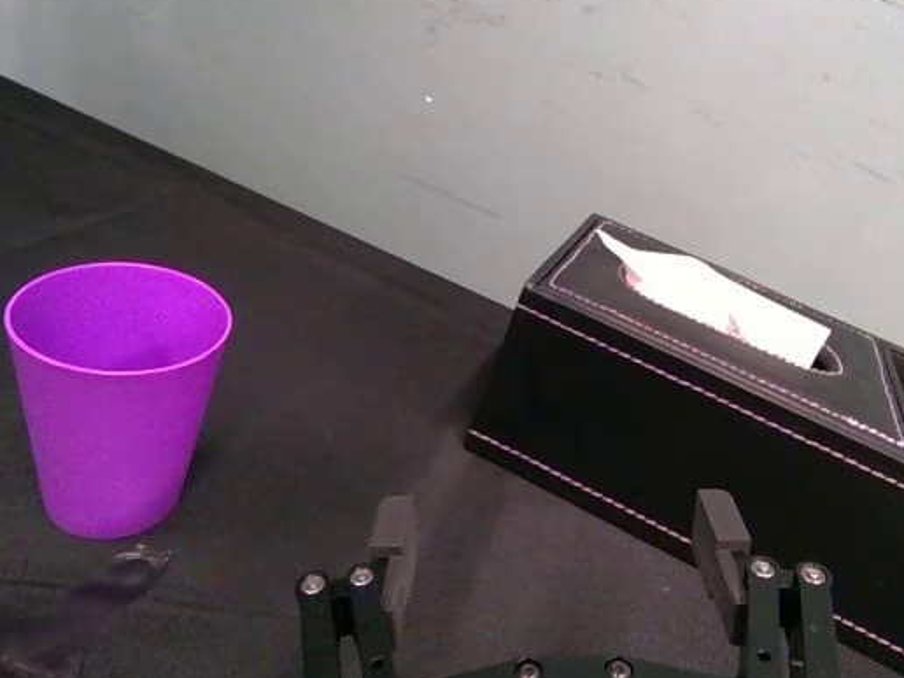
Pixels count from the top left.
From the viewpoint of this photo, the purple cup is 0.251 meters away.
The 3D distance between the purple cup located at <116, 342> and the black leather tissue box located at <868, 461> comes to 0.291 meters.
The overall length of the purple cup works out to 0.093 meters.
